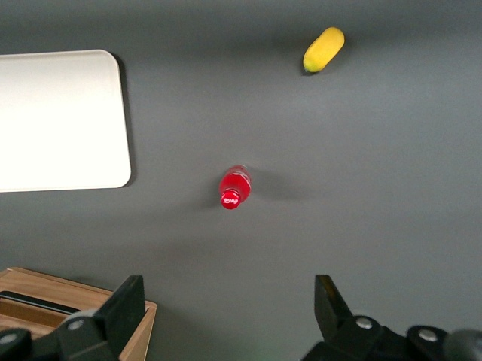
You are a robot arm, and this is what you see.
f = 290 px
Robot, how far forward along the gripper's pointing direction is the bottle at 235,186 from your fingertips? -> About 11.3 inches
